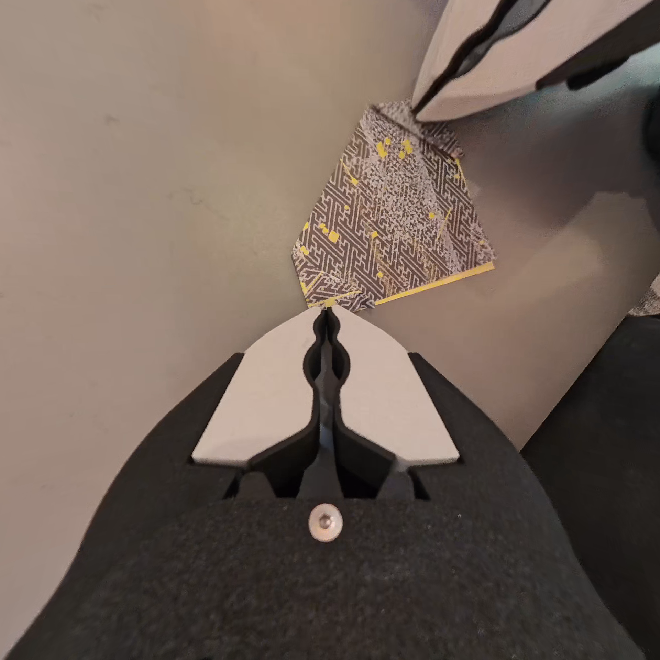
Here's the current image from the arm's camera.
i need the depth for the patterned paper located at (389, 221)
Answer in a sentence.
The patterned paper located at (389, 221) lies at roughly 15.8 cm from the camera.
distance from camera to the beige tabletop located at (143, 178)? Answer in a sentence.
The camera is separated from the beige tabletop located at (143, 178) by 13.6 cm.
Next: the spot at pixel (506, 44) or the spot at pixel (524, 236), which is closer to the camera? Answer in a sentence.
Measured from the camera, the closer of the spot at pixel (506, 44) and the spot at pixel (524, 236) is the spot at pixel (506, 44).
How much farther from the viewer is the spot at pixel (632, 139) than the spot at pixel (44, 367)? Answer in a sentence.
Behind the spot at pixel (44, 367), at a greater camera distance, sits the spot at pixel (632, 139), by 7.0 cm.
I want to know how far the spot at pixel (97, 282) is from the camera. Answer in a sentence.
Along the camera's viewing axis, the spot at pixel (97, 282) is 12.9 cm out.
